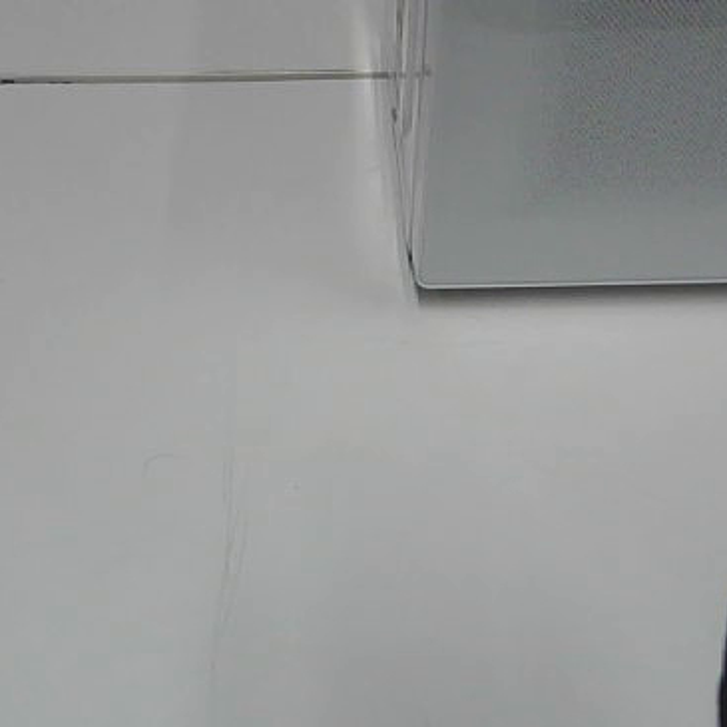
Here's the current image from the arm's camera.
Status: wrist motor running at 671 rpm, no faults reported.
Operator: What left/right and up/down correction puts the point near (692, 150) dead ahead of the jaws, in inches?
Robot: right: 6.9 inches, then up: 1.3 inches
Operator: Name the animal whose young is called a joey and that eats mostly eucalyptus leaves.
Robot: It is the koala.
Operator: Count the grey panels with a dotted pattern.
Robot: One
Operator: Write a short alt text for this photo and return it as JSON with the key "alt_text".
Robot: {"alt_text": "Corner of a grey dotted panel against a pale, lightly scuffed surface"}
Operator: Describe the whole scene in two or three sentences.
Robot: A plain, pale grey surface with faint scuff marks fills most of the view, and a thin line or seam runs across its upper left. At the upper right is the corner of a grey panel with a finely dotted pattern and a light edge. A sliver of something dark shows at the lower right edge.
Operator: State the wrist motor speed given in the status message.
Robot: 671 rpm
